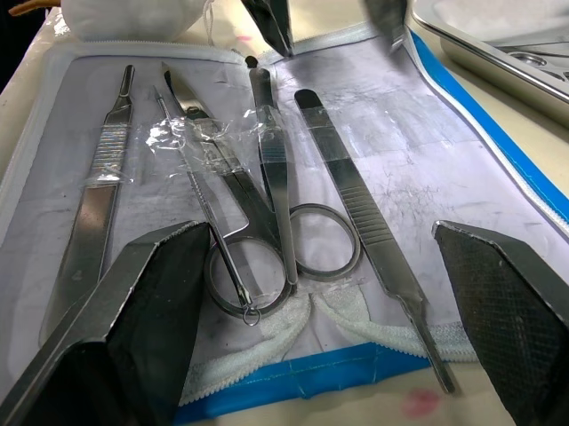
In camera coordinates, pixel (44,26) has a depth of 17.8cm.
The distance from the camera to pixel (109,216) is 10.2cm.
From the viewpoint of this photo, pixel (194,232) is 9.1cm away.
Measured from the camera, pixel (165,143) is 12.5cm away.
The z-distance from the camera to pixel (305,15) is 22.4cm.
